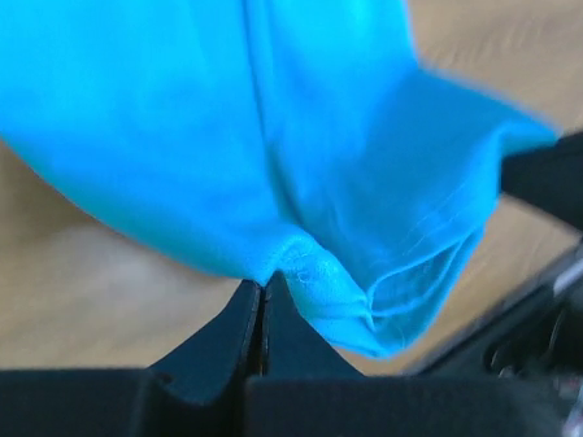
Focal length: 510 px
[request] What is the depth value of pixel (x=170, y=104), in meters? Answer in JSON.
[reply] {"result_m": 0.228}
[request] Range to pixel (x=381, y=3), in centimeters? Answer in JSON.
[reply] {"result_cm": 29.2}
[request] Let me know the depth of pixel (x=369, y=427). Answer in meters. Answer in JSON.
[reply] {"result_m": 0.031}
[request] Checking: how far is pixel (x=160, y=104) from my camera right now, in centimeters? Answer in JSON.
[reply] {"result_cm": 22.5}
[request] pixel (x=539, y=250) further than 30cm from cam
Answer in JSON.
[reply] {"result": true}
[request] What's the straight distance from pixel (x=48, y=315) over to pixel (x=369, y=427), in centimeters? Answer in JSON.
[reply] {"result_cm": 21.1}
